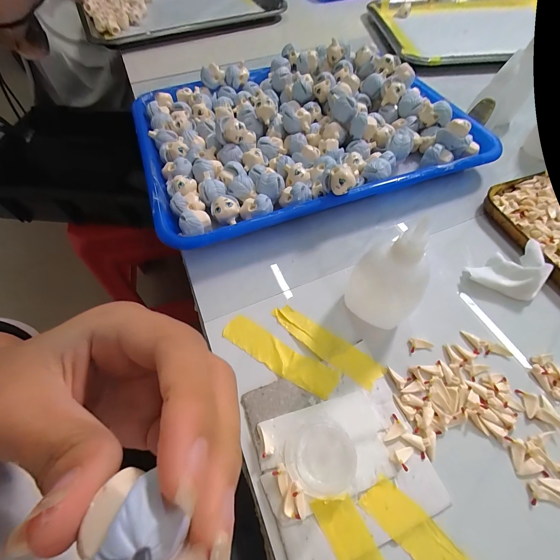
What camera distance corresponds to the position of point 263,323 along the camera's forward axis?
201 millimetres

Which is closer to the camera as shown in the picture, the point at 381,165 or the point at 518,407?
the point at 518,407

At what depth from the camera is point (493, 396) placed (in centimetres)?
16.9

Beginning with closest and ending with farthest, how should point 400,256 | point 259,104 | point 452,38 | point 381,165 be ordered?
point 400,256 < point 381,165 < point 259,104 < point 452,38

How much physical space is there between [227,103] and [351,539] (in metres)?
0.385

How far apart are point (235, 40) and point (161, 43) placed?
0.138 meters

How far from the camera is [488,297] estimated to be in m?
0.210

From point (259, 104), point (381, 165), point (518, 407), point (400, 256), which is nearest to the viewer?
point (400, 256)

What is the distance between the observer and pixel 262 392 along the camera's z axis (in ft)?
0.573

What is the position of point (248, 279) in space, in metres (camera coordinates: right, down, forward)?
(-0.025, -0.001, 0.221)

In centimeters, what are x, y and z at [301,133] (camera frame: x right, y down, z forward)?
(2.1, -14.6, 27.1)

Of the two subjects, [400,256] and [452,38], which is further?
[452,38]

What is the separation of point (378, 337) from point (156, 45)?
572mm

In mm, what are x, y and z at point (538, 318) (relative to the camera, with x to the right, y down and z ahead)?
(190, 28, 200)

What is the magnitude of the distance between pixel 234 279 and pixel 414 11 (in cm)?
62.7

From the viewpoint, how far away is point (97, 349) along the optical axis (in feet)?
0.331

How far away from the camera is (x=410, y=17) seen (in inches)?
19.58

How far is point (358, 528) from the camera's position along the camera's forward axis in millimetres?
139

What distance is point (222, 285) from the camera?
8.56 inches

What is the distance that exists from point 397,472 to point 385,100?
33.4 cm

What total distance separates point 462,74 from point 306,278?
42.5cm

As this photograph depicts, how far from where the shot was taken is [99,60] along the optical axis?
2.302 feet

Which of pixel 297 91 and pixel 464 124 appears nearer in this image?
pixel 464 124
